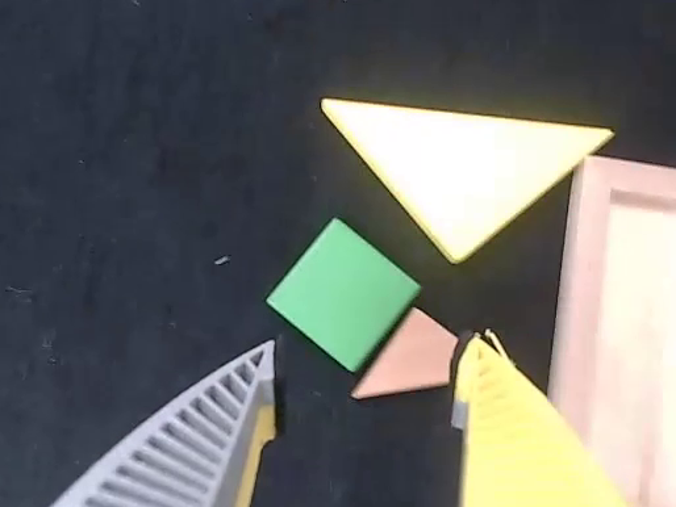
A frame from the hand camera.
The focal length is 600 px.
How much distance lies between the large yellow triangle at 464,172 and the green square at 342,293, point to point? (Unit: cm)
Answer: 5.6 cm
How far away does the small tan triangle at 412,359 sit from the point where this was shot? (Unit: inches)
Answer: 7.4 in
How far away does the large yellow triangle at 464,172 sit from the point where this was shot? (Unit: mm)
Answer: 195 mm
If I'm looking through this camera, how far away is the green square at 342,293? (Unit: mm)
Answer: 186 mm
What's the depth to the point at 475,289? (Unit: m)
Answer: 0.197 m
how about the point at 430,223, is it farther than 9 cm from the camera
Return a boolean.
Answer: true
